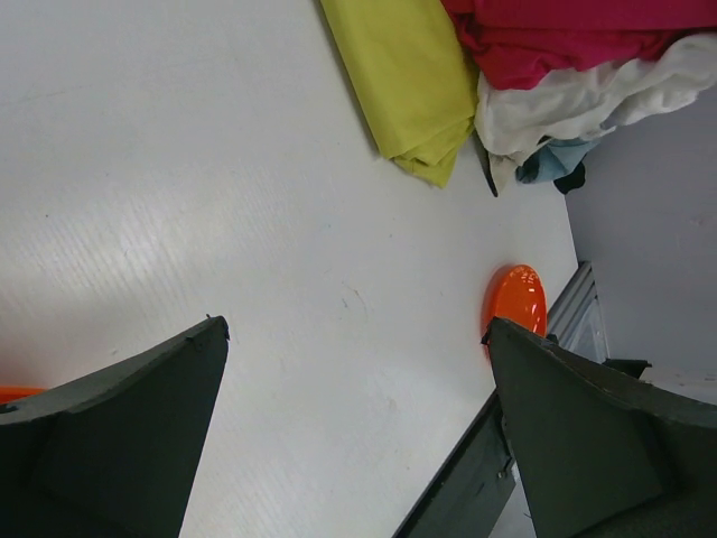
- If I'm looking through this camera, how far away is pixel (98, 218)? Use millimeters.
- about 247 mm
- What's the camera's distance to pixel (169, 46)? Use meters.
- about 0.274 m
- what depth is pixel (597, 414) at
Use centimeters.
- about 8.0 cm
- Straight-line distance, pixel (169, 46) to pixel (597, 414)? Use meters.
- about 0.305 m
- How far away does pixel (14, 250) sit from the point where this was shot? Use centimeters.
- about 22.0 cm
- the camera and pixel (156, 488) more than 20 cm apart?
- no
